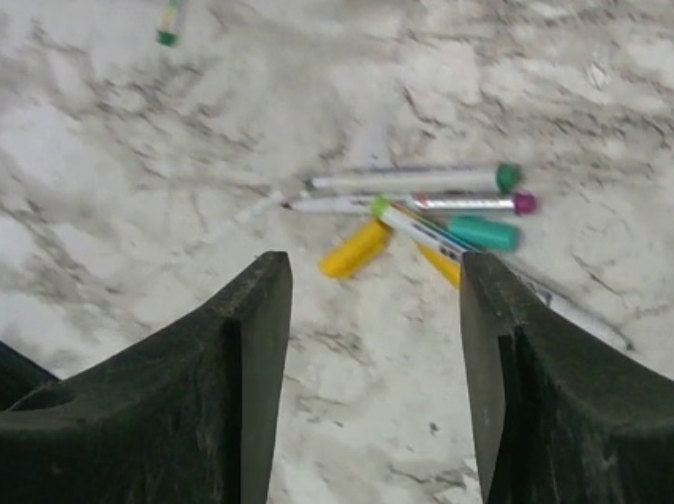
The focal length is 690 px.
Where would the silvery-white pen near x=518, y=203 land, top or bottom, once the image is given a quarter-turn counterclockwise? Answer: top
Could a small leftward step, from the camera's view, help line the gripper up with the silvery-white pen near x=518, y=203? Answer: no
